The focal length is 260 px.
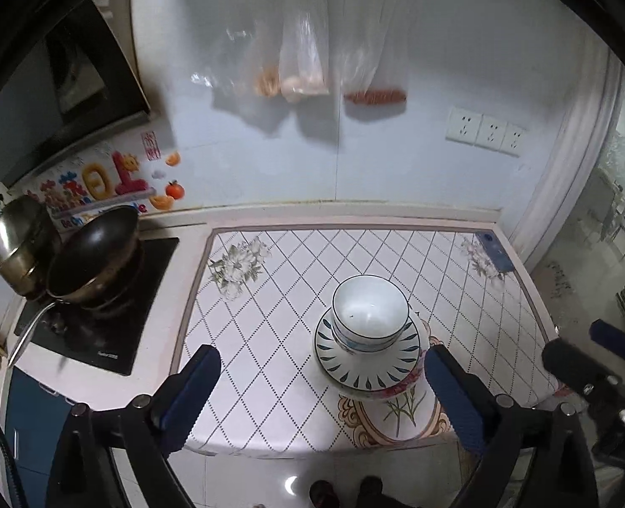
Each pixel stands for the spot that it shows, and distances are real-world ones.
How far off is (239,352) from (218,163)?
1.512 feet

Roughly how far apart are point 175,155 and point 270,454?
2.305 ft

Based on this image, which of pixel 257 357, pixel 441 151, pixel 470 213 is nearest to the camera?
pixel 257 357

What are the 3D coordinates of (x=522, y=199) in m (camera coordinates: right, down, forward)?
(0.676, -0.194, 0.618)

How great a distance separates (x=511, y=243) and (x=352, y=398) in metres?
0.75

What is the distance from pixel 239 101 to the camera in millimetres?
490

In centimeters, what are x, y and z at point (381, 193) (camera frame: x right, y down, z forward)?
(18.7, -16.7, 67.9)

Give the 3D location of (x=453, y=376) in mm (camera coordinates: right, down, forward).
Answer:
(53, 46, 79)

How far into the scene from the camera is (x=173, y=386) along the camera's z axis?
0.250 ft

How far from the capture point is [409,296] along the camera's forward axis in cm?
52.1

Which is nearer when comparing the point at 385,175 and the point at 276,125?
the point at 276,125

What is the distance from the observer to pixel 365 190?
26.47 inches

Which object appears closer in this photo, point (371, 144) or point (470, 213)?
point (371, 144)

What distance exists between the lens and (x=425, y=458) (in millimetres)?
807

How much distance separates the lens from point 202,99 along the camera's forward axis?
18.79 inches

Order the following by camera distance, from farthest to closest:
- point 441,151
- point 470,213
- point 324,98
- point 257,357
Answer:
1. point 470,213
2. point 441,151
3. point 324,98
4. point 257,357

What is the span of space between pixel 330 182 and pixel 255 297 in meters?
0.35

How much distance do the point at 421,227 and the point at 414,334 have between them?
37.4 centimetres

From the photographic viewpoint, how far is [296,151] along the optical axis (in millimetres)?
592

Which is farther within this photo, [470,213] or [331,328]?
[470,213]

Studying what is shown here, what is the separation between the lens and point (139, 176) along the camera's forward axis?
0.61 m

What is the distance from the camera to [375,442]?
0.32 m

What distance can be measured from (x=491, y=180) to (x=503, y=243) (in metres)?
0.20
